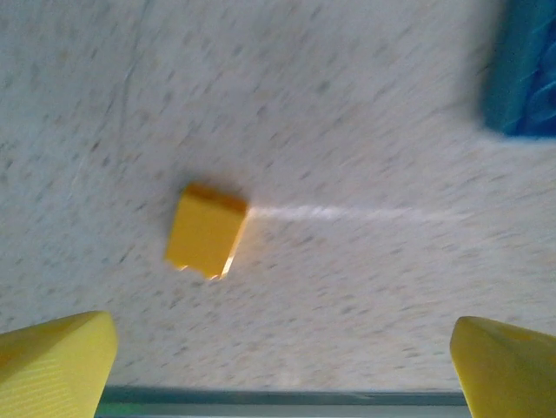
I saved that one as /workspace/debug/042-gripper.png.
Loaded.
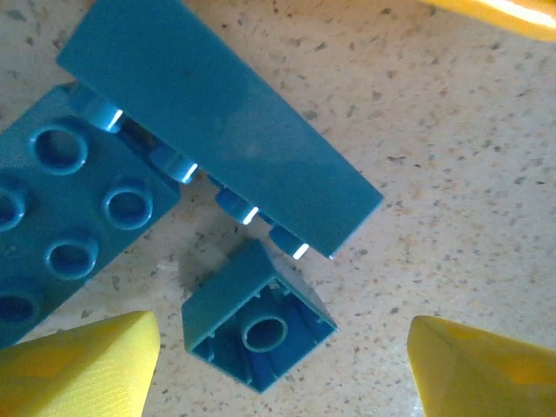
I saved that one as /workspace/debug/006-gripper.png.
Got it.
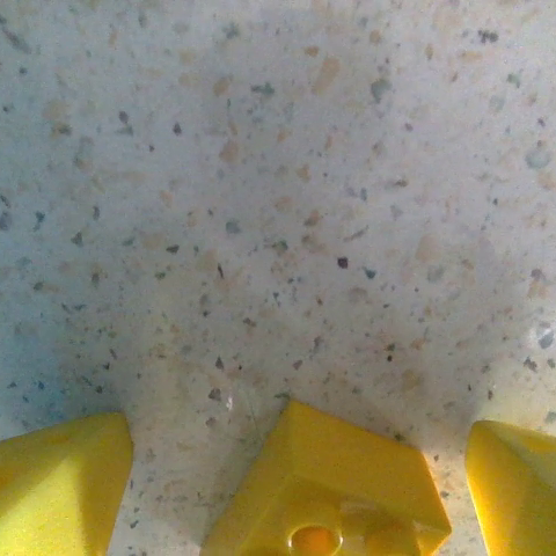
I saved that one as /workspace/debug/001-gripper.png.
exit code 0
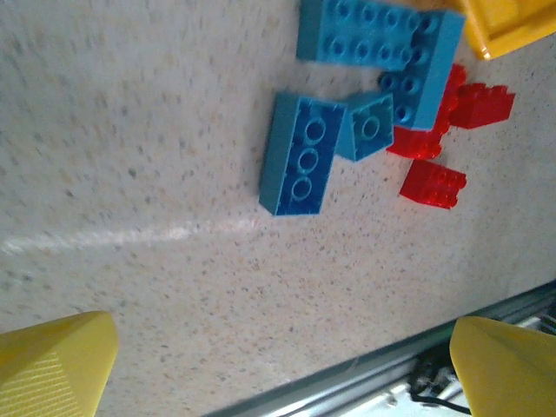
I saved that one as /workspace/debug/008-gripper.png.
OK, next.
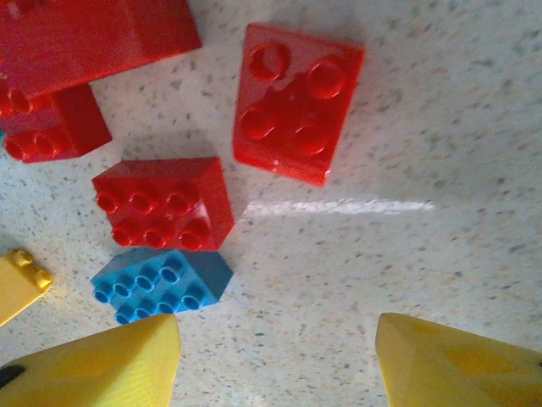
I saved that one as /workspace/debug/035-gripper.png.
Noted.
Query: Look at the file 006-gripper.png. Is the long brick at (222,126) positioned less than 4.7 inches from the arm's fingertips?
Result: yep
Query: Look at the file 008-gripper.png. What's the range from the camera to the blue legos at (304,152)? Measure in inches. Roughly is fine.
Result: 7 inches
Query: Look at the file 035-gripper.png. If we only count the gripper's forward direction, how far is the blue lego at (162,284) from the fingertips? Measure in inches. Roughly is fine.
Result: 2 inches
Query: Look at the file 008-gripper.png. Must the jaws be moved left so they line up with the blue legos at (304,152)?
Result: nope
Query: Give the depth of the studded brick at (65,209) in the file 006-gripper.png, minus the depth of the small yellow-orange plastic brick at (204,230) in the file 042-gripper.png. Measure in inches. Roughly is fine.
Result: -4 inches
